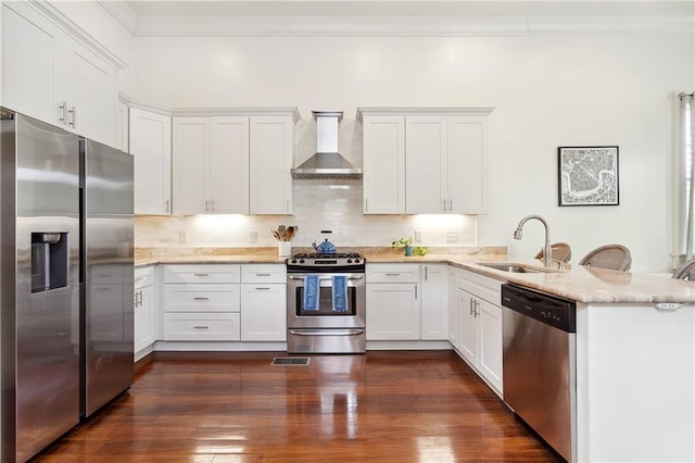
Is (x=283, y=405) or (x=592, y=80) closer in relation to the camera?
(x=283, y=405)

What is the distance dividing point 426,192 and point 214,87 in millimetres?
2663

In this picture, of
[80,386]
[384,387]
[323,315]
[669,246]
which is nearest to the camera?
[80,386]

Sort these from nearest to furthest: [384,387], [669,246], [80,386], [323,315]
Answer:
1. [80,386]
2. [384,387]
3. [323,315]
4. [669,246]

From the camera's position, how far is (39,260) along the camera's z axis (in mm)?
2111

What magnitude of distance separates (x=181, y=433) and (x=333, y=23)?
13.8 ft

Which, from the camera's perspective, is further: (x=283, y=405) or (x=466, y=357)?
(x=466, y=357)

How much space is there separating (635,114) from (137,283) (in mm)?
5508

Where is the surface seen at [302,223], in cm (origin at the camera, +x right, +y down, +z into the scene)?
(-51, -9, 454)

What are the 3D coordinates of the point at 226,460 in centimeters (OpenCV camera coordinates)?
(-62, 117, 206)

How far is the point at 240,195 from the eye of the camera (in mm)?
4176

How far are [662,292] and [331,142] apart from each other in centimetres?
333

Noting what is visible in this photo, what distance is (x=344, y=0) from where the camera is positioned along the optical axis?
416cm

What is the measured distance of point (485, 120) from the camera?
13.8ft

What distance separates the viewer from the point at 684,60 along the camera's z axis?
460 centimetres

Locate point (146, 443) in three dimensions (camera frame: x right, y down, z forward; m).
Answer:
(-1.11, 1.17, 2.22)

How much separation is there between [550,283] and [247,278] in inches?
106

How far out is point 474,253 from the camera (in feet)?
14.8

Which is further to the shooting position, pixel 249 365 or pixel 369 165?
pixel 369 165

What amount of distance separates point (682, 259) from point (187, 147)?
18.2 ft

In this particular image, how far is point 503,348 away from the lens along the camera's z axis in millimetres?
2527

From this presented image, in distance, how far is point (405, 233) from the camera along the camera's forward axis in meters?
4.56

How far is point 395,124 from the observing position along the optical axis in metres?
4.18
